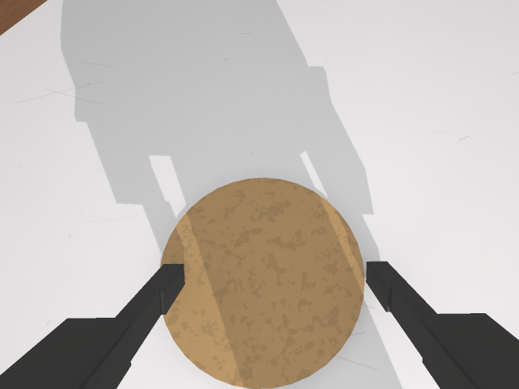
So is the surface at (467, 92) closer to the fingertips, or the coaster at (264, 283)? The coaster.
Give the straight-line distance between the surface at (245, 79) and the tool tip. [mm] Around 108 mm.
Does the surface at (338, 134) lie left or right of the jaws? Right.
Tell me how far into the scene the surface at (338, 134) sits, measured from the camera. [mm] Around 173 mm.
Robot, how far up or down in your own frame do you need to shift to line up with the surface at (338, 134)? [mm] 61 mm up.
